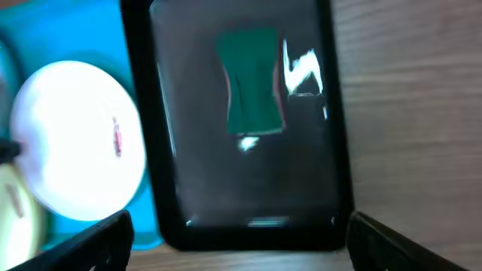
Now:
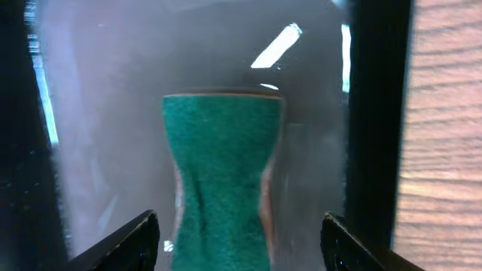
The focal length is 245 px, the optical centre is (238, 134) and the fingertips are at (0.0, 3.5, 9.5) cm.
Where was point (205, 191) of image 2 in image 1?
[241, 80]
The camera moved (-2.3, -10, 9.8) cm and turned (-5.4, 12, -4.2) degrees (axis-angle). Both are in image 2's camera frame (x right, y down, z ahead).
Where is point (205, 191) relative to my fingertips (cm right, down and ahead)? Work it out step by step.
Match in image 1: (241, 80)
Lens distortion: small
With the camera's turn undone = (241, 80) rotated by (5.4, -12, 4.2) degrees = (194, 52)
Shift in y = 52 - 191 = -139 px
Pixels from centre = 52 - 134 = -82 px
Depth = (focal length × move down - pixels from centre × move ahead) / shift = (245 × (-10) - (-82) × 9.8) / (-139) = (-2450 - (-803.6)) / (-139) = -1646.4 / (-139) = 11.8 cm
Right of the camera = (x - centre x) × depth / focal length = (205 - 238) × 11.8 / 245 = -1.6 cm
Down from the camera = (y - centre y) × depth / focal length = (191 - 134) × 11.8 / 245 = 2.7 cm
From the fingertips = (right, down, depth) - fingertips = (-1.6, 2.7, 11.8) - (0.0, 3.5, 9.5) = (-1.6, -0.8, 2.3) cm
If I closed now, would that point be between the fingertips? no
